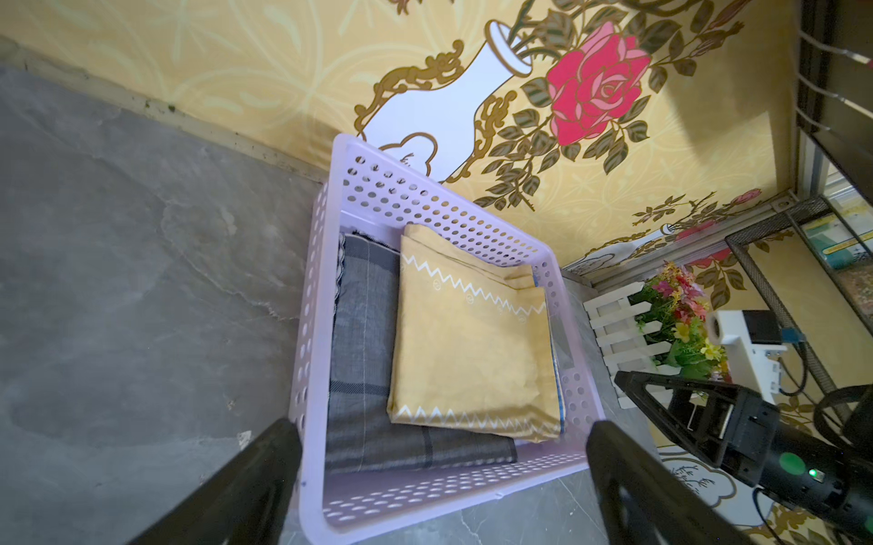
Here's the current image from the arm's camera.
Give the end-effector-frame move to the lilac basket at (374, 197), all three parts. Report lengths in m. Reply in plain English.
From the current fingertip position, the lilac basket is reached by moving 0.066 m to the left, 0.005 m up and 0.244 m forward.

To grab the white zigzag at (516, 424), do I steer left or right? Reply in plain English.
For alignment with the white zigzag at (516, 424), the direction of travel is right.

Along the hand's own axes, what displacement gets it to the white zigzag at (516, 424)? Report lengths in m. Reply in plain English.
Using the gripper's own axes, the move from the fingertips to the white zigzag at (516, 424) is 0.085 m to the right, 0.210 m down and 0.161 m forward.

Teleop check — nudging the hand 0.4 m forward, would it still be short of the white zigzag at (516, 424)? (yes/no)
No.

